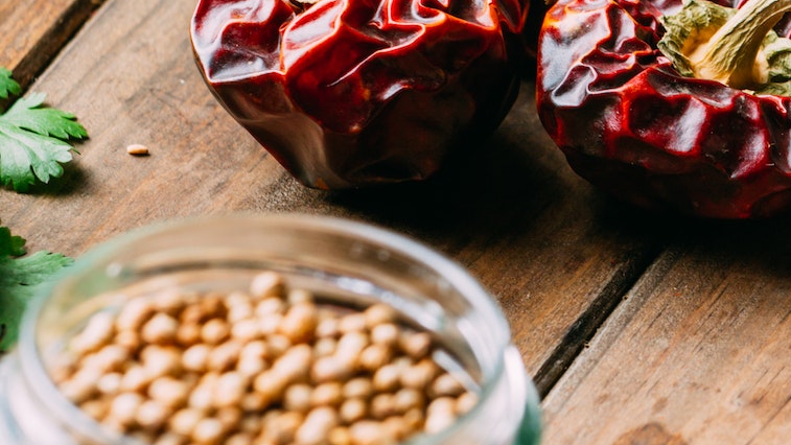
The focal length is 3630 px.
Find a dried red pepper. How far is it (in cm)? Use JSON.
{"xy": [361, 32], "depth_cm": 50.5}
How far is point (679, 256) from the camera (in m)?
0.519
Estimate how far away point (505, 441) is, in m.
0.439
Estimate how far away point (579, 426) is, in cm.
49.6
